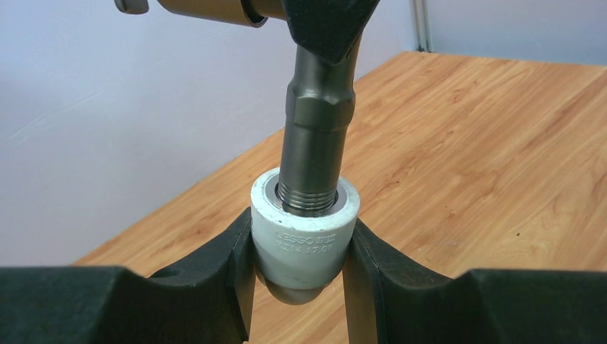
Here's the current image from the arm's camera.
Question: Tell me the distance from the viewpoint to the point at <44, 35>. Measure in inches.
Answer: I'd estimate 17.6 in.

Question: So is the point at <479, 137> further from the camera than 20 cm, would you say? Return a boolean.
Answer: true

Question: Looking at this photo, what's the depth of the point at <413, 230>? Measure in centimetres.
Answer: Its depth is about 38.7 cm.

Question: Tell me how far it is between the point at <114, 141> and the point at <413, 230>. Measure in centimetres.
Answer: About 52.0 cm apart.

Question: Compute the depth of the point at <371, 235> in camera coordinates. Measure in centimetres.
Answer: Its depth is about 11.2 cm.

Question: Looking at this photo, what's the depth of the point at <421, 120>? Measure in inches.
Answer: About 22.2 in.

